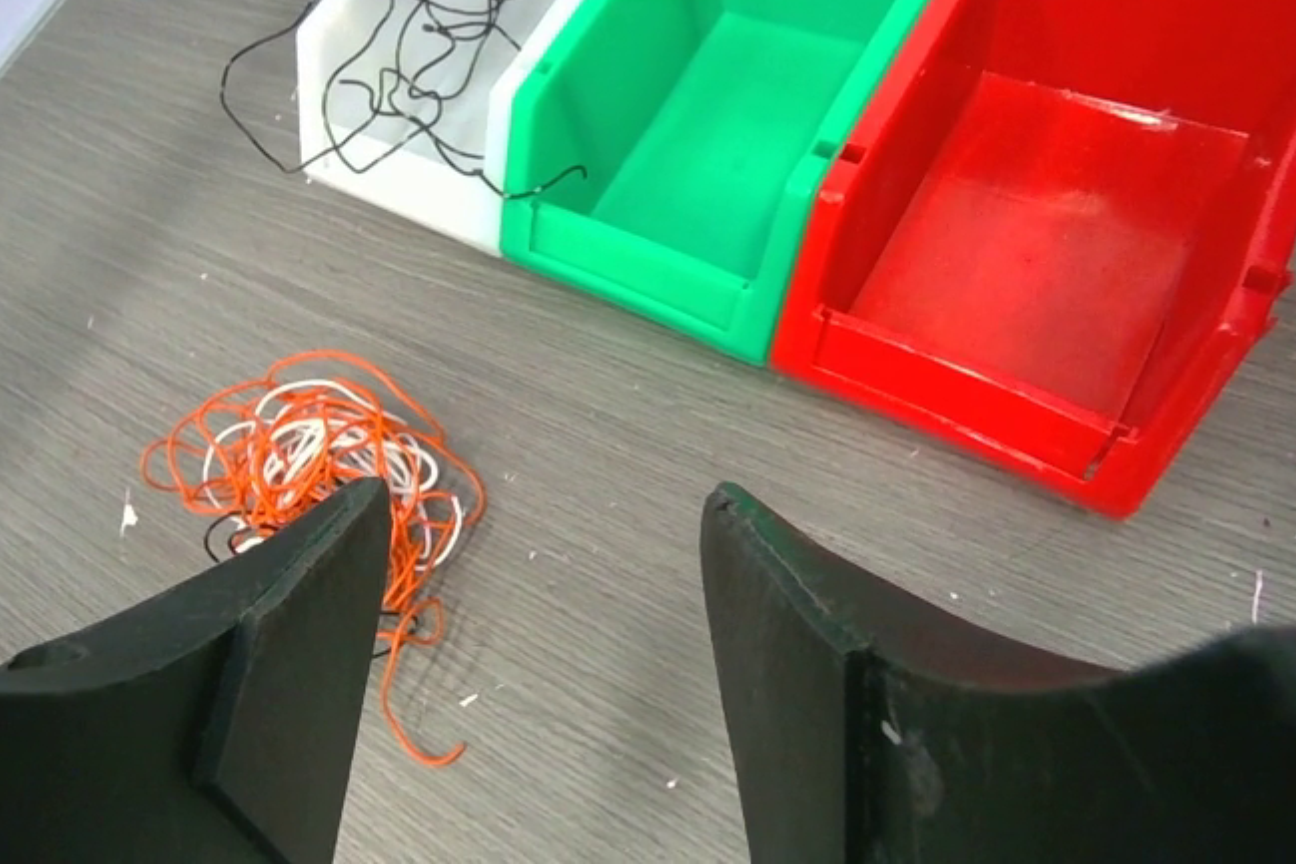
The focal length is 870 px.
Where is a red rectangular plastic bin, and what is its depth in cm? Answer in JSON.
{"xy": [1041, 280], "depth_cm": 31.7}
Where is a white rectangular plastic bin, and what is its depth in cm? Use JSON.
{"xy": [410, 184], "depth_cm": 37.5}
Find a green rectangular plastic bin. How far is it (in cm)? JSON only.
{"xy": [705, 76], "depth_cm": 39.9}
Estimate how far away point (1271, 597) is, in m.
0.260
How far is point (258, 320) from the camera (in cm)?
42.1
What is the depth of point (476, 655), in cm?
32.4
